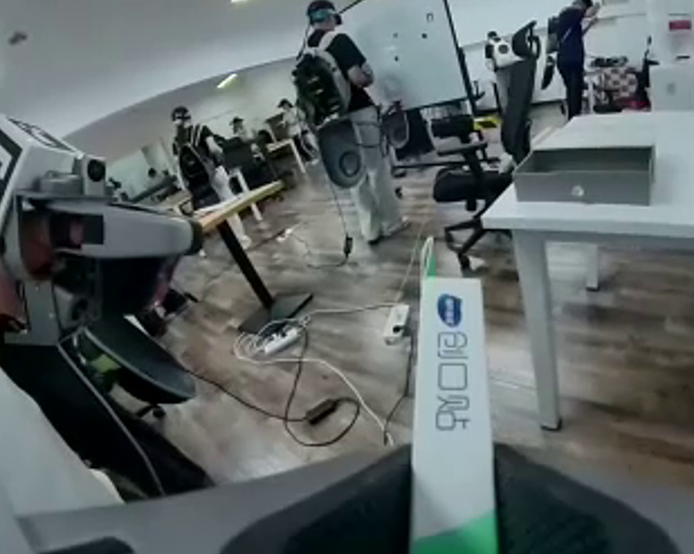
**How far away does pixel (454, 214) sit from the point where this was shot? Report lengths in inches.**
97.0in or so.

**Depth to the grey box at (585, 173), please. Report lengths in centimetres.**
Around 42.2cm.

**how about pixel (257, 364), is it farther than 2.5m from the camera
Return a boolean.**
false

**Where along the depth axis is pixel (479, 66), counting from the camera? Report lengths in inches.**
The camera is 197.2in from pixel (479, 66).

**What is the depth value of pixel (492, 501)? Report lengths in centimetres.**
It's 7.7cm away.

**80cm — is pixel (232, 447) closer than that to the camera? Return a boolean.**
false

